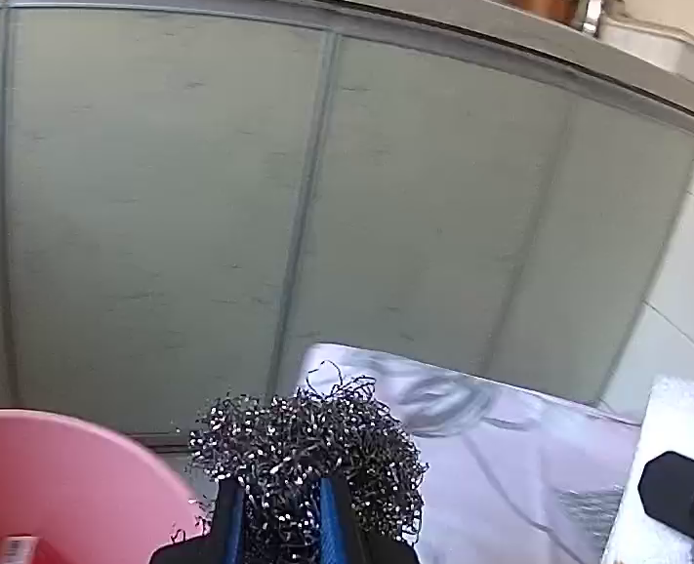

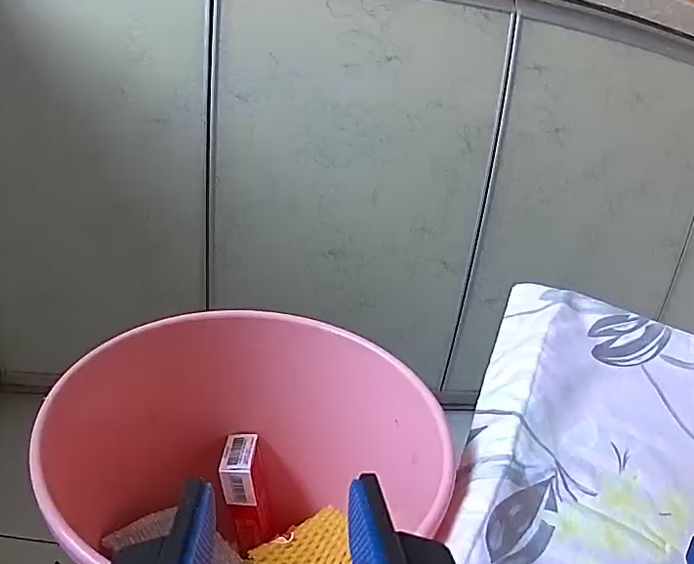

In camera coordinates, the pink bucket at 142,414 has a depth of thirty-eight centimetres.
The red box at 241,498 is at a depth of forty-one centimetres.
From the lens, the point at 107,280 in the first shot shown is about seventy-six centimetres away.
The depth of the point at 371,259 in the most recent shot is ninety centimetres.
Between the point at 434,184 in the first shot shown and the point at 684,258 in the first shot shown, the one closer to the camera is the point at 434,184 in the first shot shown.
